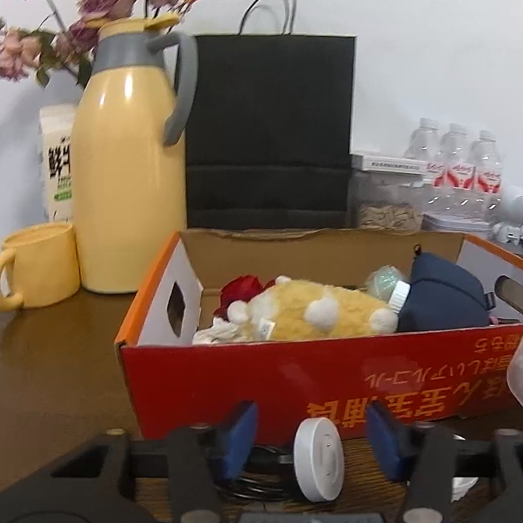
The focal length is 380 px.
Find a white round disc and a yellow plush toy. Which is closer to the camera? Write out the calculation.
White round disc: at (317, 458), depth ≈ 15.5 cm
Yellow plush toy: at (315, 310), depth ≈ 20.2 cm
Depths: 15.5 < 20.2
Closer to the camera: white round disc
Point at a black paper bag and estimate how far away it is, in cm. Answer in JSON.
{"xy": [269, 133], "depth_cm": 47.3}
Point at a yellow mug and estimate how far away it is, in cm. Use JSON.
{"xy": [36, 268], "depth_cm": 32.3}
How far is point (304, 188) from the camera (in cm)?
50.7
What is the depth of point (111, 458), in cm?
7.7
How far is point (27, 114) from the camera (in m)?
0.459
